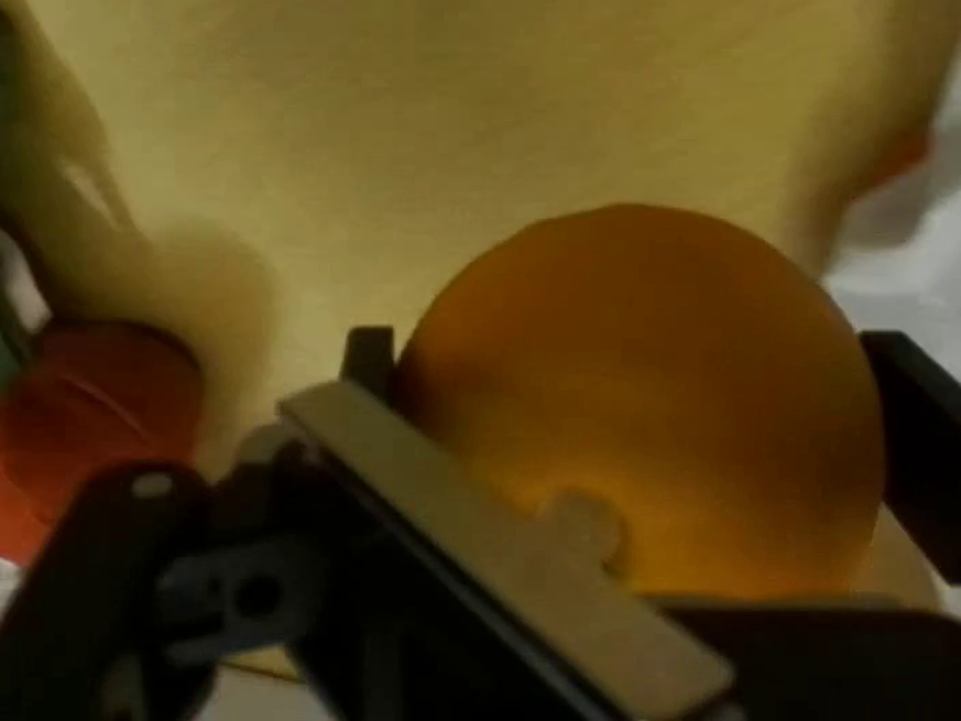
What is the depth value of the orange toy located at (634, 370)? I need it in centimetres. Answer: 12.8 cm
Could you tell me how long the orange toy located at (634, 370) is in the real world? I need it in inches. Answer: 2.5 in
